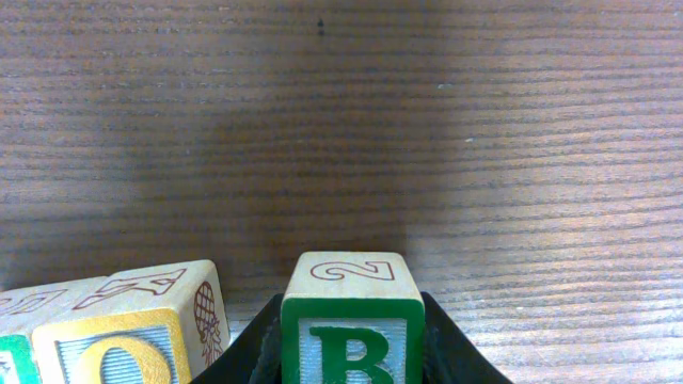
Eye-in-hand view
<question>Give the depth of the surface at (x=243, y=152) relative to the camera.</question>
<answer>10 cm</answer>
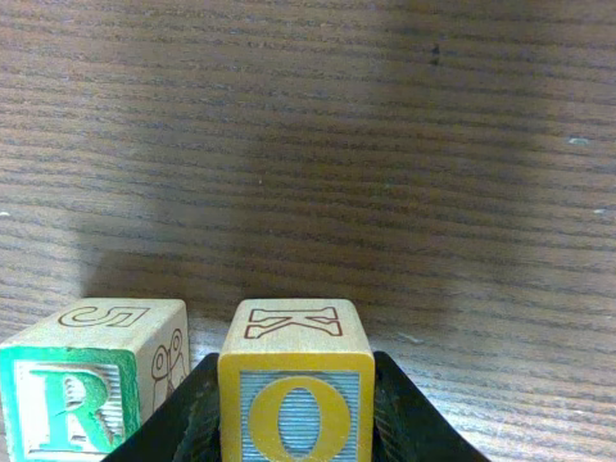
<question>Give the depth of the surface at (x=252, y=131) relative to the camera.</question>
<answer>10 cm</answer>
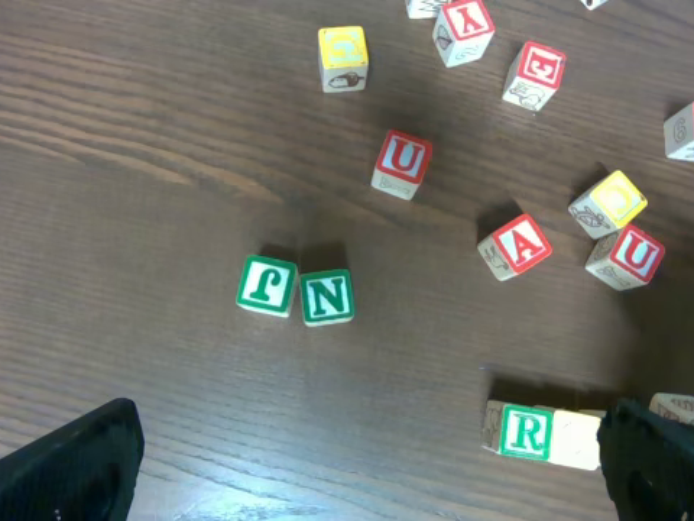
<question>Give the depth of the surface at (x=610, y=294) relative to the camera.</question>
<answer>31 cm</answer>
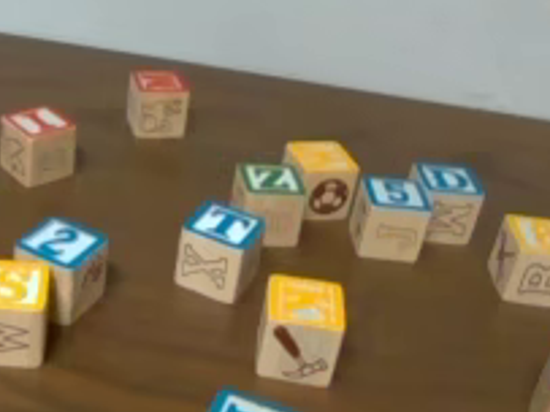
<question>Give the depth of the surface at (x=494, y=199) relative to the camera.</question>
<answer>53 cm</answer>
